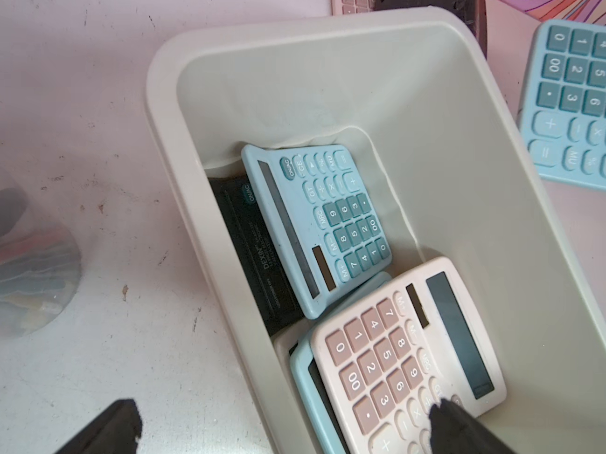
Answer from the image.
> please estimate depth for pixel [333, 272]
Approximately 23 centimetres.
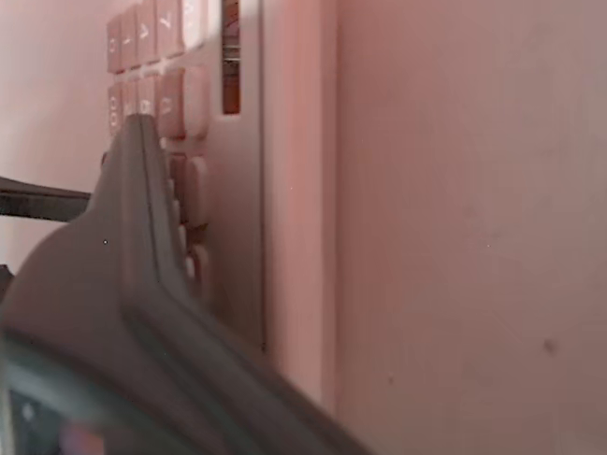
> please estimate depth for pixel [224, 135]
Approximately 14 centimetres.
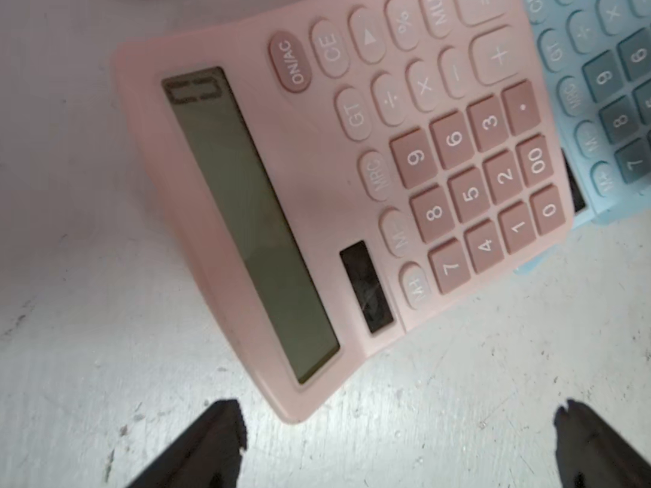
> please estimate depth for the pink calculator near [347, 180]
Approximately 14 centimetres.
